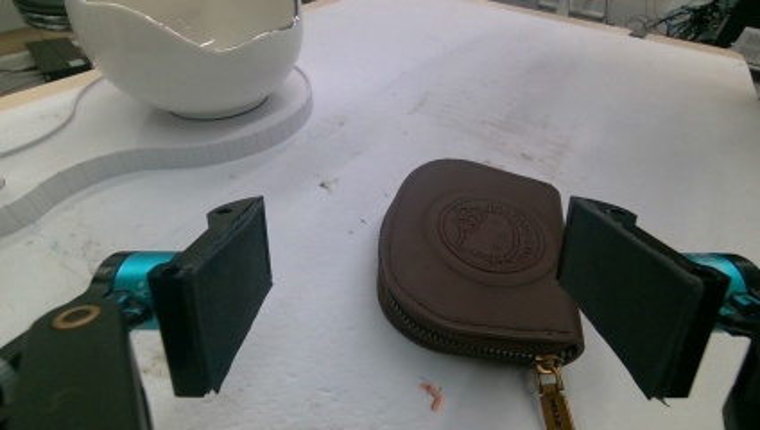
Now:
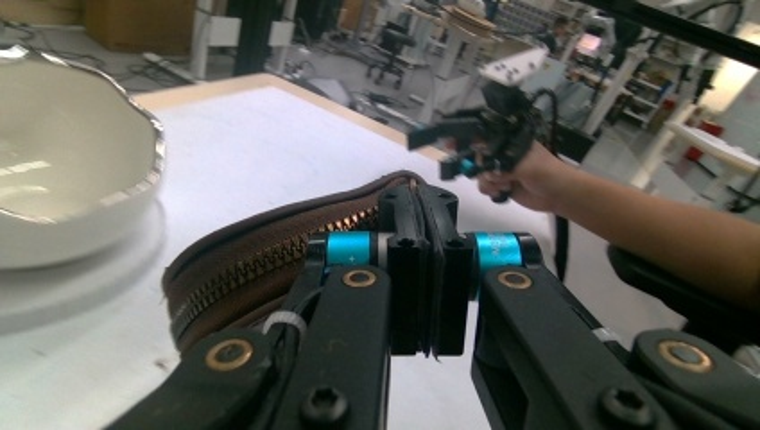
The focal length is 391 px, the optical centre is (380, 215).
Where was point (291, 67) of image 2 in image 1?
out of view
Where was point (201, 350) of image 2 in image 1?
on the gripper
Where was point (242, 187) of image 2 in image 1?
[374, 62]
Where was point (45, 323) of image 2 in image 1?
[232, 157]
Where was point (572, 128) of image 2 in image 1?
out of view
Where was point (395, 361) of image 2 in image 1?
hidden
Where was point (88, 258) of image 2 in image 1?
[255, 111]
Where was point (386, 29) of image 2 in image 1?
out of view
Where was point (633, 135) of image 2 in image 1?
out of view
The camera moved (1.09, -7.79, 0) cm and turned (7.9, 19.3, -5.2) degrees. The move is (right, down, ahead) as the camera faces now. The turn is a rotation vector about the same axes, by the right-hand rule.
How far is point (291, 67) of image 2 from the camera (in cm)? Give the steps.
Match in image 1: out of view, so can't triangulate
Estimated depth ≈ 290.2 cm
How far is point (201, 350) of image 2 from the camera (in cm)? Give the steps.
Match in image 1: it moves with the camera, so can't triangulate
Estimated depth ≈ 5.8 cm
